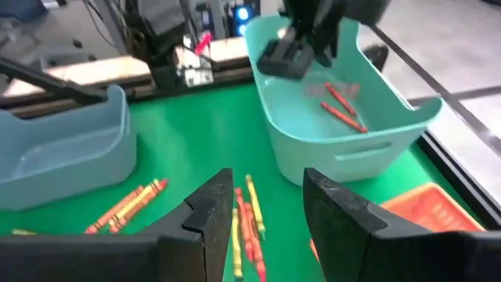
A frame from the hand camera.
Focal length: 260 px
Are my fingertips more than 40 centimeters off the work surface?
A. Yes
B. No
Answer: B
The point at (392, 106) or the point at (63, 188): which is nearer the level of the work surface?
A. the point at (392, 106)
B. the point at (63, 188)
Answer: B
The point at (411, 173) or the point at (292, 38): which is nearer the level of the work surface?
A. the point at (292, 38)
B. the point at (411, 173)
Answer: B
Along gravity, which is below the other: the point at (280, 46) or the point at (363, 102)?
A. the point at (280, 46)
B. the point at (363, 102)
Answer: B
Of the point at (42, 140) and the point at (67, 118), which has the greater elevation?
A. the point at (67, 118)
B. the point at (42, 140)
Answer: A
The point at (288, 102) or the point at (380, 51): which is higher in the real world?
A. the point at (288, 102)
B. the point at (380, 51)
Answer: B
